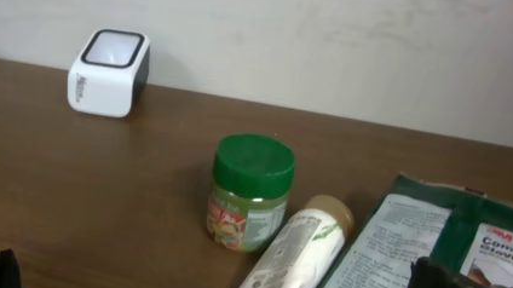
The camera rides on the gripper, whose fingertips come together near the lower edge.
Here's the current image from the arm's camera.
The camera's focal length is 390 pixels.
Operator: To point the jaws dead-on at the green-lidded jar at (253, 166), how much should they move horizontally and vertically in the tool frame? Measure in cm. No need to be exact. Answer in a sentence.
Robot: The alignment correction needed for the green-lidded jar at (253, 166) in the gripper's frame is 4 cm to the right and 8 cm down.
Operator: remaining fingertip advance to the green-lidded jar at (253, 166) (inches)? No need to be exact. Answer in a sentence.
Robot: The approach depth from the fingertips to the green-lidded jar at (253, 166) is about 8 in.
